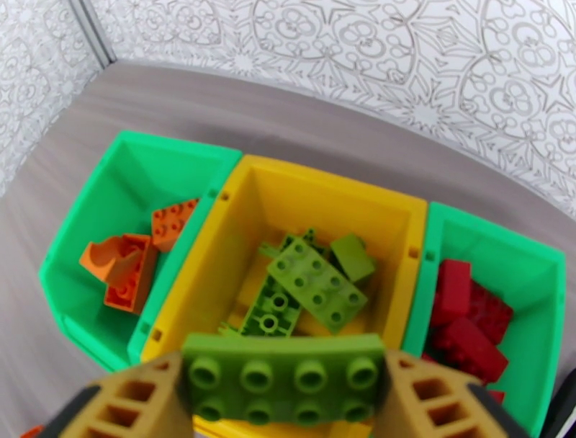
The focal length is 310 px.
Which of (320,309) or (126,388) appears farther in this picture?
(320,309)

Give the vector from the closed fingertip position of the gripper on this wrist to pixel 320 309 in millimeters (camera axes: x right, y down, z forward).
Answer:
(20, 6, 93)

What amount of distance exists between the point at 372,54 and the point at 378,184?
139 millimetres

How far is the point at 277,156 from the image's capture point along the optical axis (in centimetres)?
28.7

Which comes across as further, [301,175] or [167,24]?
[167,24]

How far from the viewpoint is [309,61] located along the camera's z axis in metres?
0.315

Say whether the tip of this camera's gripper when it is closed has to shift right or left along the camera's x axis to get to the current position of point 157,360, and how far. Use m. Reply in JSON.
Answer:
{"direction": "left", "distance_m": 0.042}

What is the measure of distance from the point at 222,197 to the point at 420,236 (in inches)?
4.56

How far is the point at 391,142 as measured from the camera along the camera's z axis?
0.932 ft

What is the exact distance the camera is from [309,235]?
21.8 centimetres

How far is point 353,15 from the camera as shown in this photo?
23.5cm

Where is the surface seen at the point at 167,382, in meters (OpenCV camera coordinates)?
(-0.032, 0.044, 0.068)

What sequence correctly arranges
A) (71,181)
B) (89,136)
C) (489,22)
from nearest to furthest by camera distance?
(489,22) → (71,181) → (89,136)

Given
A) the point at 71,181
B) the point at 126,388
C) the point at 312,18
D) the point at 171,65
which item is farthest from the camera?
the point at 171,65

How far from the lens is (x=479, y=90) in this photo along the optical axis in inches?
8.88

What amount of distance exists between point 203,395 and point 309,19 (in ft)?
1.076

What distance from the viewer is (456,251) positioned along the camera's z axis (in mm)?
174

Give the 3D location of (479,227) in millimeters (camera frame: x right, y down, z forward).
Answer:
(116, 4, 151)

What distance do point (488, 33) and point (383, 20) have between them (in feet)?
0.341

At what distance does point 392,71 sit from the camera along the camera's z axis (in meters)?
0.271

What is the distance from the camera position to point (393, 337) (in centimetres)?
13.0

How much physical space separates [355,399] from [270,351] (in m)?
0.032

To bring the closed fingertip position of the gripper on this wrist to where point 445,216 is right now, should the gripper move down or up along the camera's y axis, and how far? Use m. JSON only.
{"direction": "up", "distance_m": 0.052}

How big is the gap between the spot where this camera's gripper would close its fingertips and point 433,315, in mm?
110

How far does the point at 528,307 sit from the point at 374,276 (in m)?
0.129

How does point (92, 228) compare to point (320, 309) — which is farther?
point (92, 228)

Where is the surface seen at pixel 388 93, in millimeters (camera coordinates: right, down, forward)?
(114, -142, 298)
